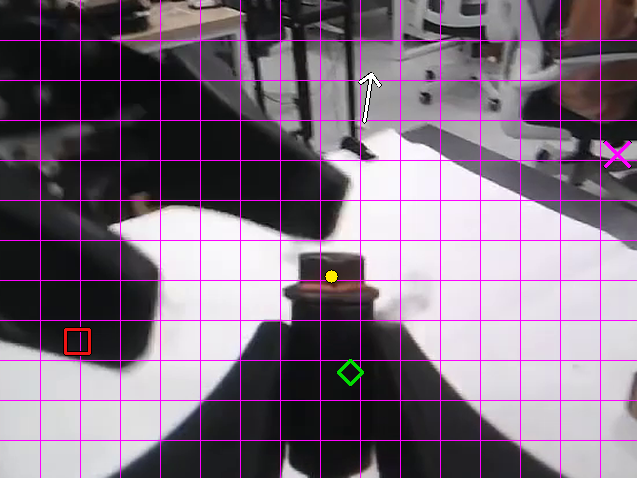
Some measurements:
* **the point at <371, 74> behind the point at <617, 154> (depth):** 1.45 m
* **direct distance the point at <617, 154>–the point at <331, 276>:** 2.21 m
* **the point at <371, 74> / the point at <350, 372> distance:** 3.54 m
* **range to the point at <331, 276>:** 0.12 m
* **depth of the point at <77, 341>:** 0.11 m
